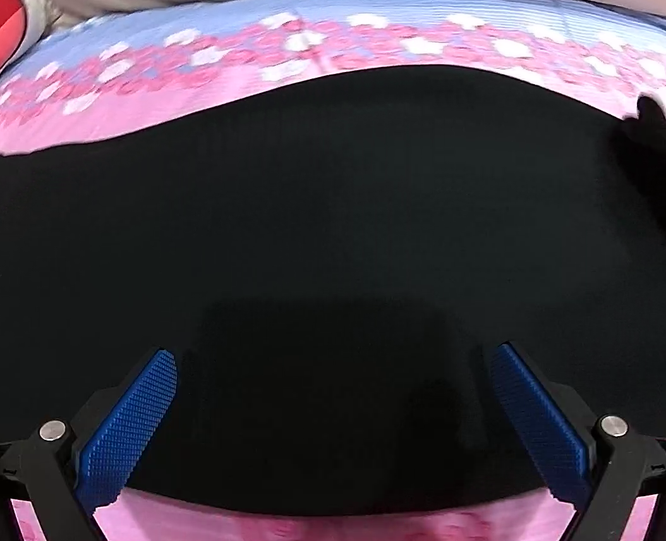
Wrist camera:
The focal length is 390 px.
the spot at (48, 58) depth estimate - 35.5 cm
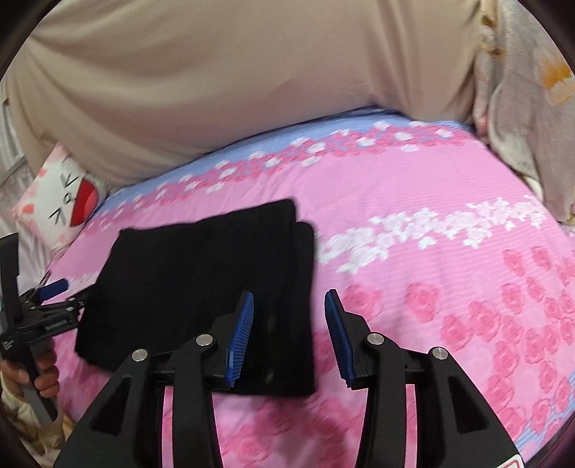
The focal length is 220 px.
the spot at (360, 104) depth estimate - 38.2 cm
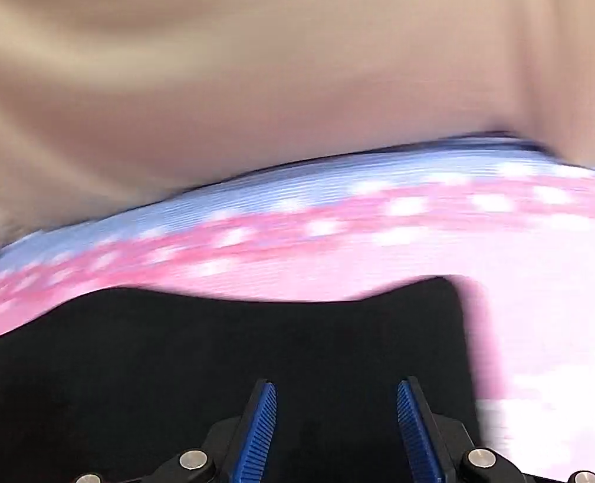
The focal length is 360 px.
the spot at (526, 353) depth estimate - 18.5 cm
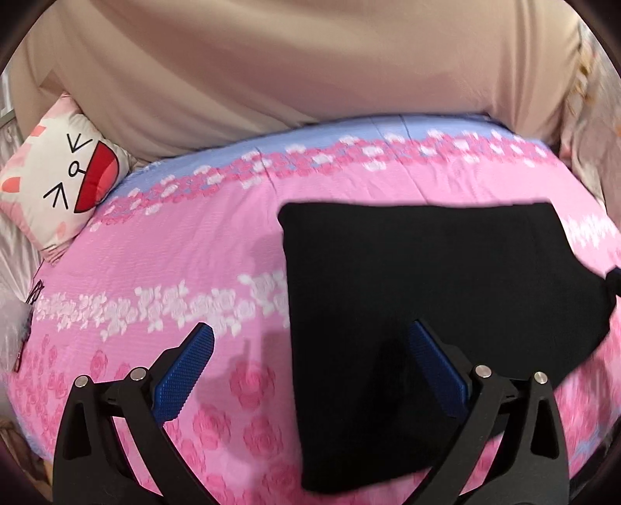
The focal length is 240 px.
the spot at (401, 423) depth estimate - 11.1 cm
